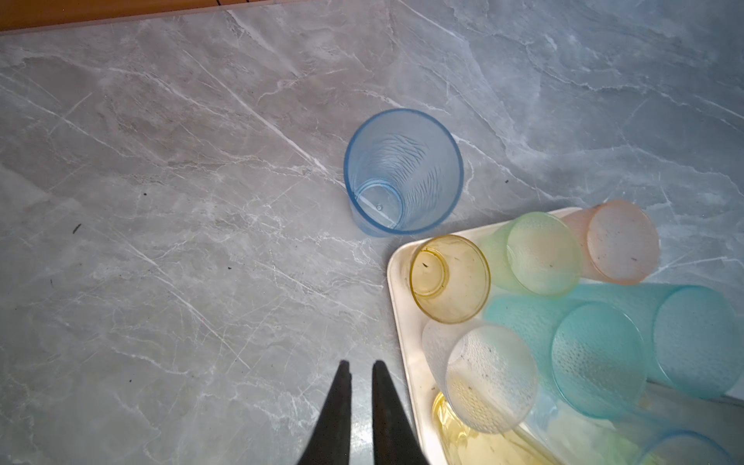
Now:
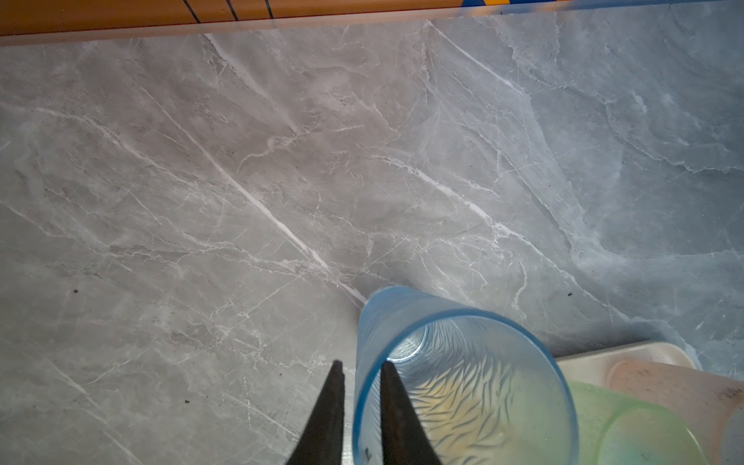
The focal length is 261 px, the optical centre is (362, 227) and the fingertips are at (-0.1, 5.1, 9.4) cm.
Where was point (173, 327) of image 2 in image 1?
[216, 216]
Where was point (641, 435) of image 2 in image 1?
[532, 230]
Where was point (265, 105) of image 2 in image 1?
[274, 58]
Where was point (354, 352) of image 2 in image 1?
[349, 229]
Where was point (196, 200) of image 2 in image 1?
[227, 127]
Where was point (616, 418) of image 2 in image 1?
[514, 224]
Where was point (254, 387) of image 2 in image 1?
[277, 256]
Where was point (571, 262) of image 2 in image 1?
[506, 159]
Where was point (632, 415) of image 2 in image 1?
[527, 218]
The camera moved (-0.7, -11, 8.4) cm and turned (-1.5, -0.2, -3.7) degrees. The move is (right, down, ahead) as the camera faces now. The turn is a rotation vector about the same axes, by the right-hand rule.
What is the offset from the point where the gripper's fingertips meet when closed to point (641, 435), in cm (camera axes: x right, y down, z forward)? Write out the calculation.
Same point in image 1: (532, 230)
Lens distortion: small
Corrected for the turn = (532, 230) rotated by (1.5, 0.2, 3.7) degrees = (533, 234)
Shift in y = 234 − 435 = -201 px
Pixels from centre = 234 − 227 = 7 px
Depth = (focal length × move down − pixels from centre × move ahead) / shift = (261 × (-11) − 7 × 8.4) / (-201) = (-2871 − 58.8) / (-201) = -2929.8 / (-201) = 14.6 cm
Right of the camera ≈ 15.6 cm
Down from the camera ≈ 10.8 cm
Offset = (right, down, depth) − fingertips = (15.6, 10.8, 14.6) − (-0.1, 5.1, 9.4) = (15.7, 5.7, 5.2) cm
Would closing now pinch that exact spot? no
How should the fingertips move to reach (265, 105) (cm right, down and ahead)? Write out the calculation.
Same point in image 1: (274, 58)
Lens distortion: small, but non-square pixels can throw off triangulation
Estimated depth ≈ 24.1 cm
Right of the camera ≈ -8.9 cm
Down from the camera ≈ -10.5 cm
Offset = (right, down, depth) − fingertips = (-8.9, -10.5, 24.1) − (-0.1, 5.1, 9.4) = (-8.8, -15.6, 14.7) cm
Would closing now pinch that exact spot? no
